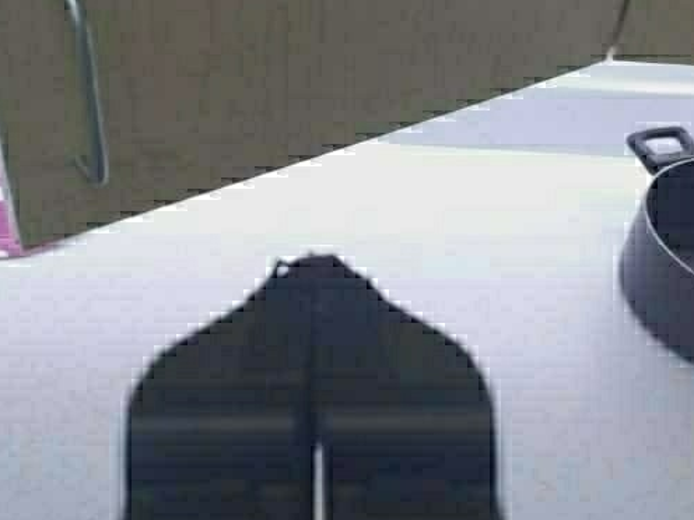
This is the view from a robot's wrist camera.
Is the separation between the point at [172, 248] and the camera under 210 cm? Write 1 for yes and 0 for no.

1

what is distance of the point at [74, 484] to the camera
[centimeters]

Looks like 64.9 cm.

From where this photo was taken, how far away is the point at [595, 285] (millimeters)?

Looks like 876 mm.

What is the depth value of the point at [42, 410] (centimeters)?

The camera is 69.4 cm from the point at [42, 410].

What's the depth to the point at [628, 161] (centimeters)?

Its depth is about 103.4 cm.

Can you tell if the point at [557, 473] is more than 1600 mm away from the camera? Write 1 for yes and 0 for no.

0

